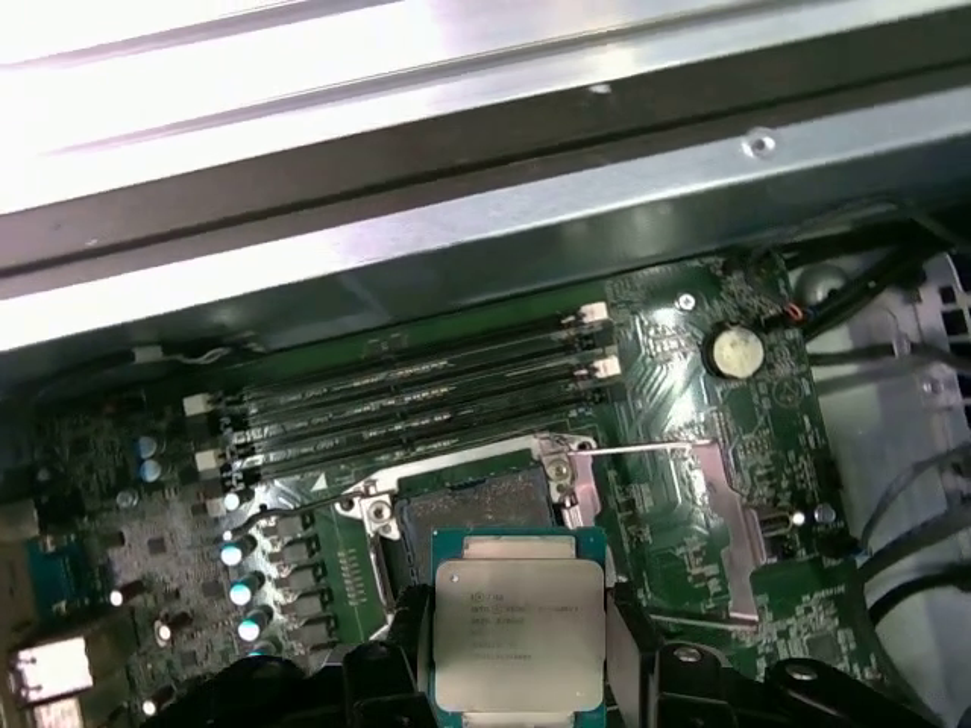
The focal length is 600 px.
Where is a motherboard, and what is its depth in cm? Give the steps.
Location: (254, 504)
Endpoints: (38, 511), (832, 467)
Apparent size = sqrt((832 - 38)^2 + (511 - 467)^2) = 795 px
Physical size: about 29.9 cm
Depth = focal length * physical size / apparent size = 600 * 29.9 / 795 = 22.6 cm
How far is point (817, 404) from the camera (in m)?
0.241
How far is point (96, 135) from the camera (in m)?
0.249
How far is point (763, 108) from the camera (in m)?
0.087
